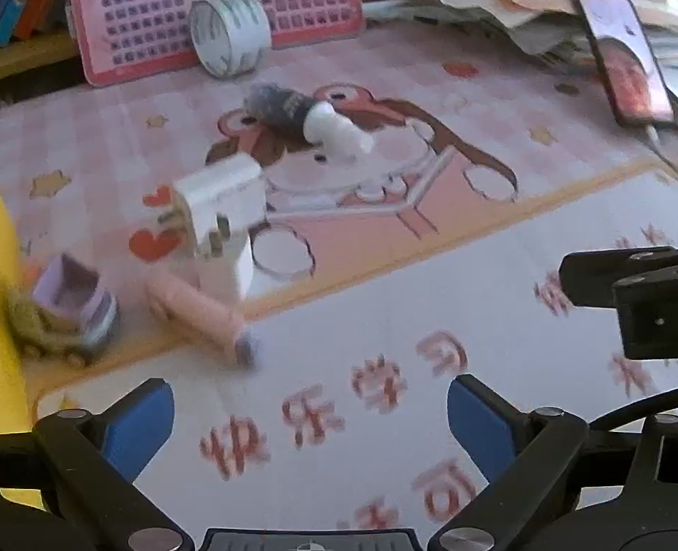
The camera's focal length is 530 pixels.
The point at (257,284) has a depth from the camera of 11.8in.
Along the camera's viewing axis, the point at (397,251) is 12.6in out.
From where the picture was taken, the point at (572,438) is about 3.4in away.
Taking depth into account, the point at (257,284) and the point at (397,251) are 3.4in apart.
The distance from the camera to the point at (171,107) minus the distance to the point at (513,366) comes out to 7.3in.
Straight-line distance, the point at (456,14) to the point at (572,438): 26.1in.
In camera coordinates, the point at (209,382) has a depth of 9.9in.
